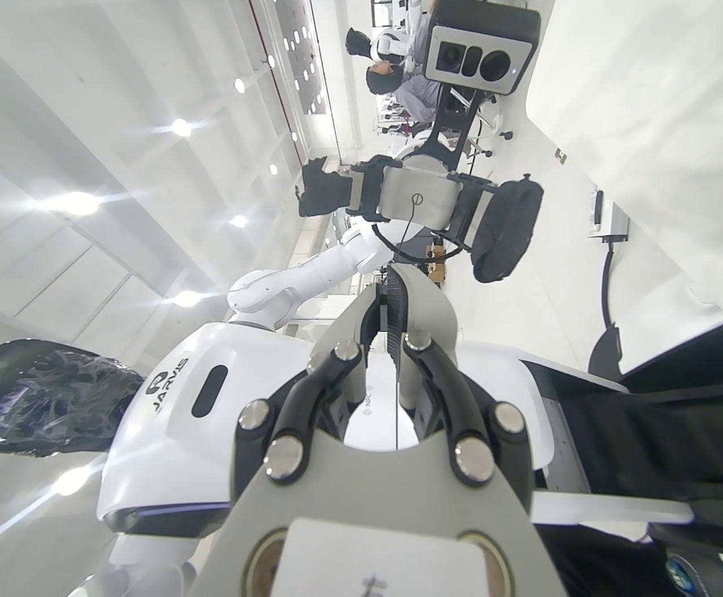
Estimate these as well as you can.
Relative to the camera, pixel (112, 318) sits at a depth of 3512 millimeters.
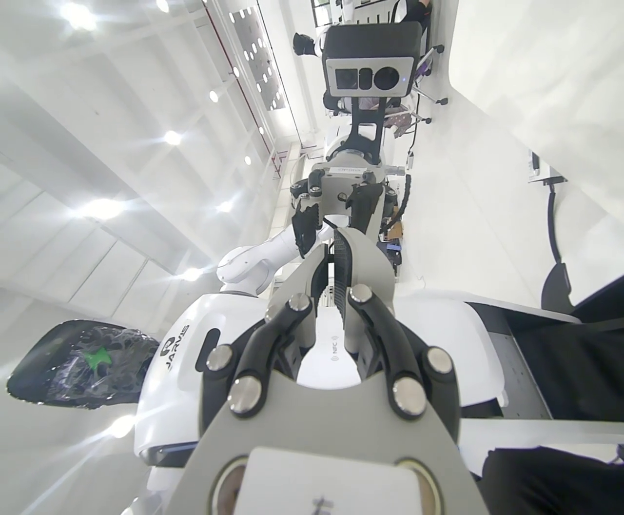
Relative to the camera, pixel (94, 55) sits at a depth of 3354 millimeters.
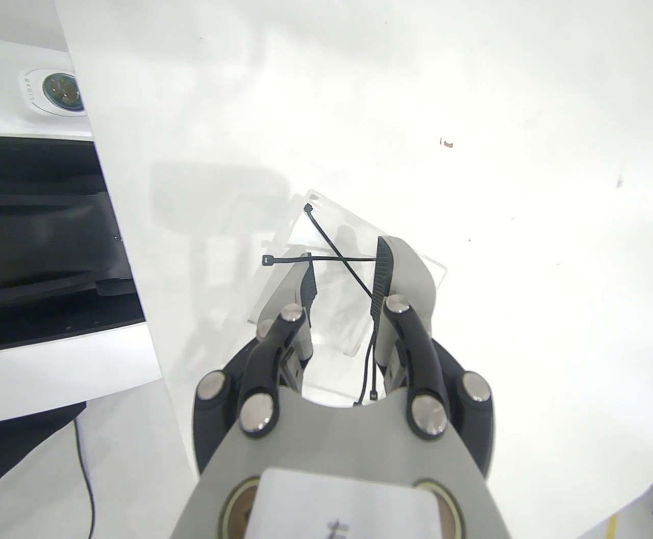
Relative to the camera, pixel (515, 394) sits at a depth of 231 millimeters.
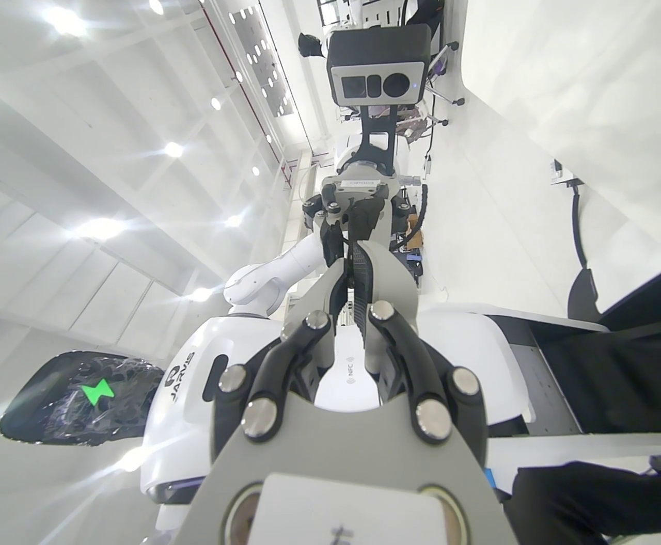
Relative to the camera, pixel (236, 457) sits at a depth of 53 millimeters.
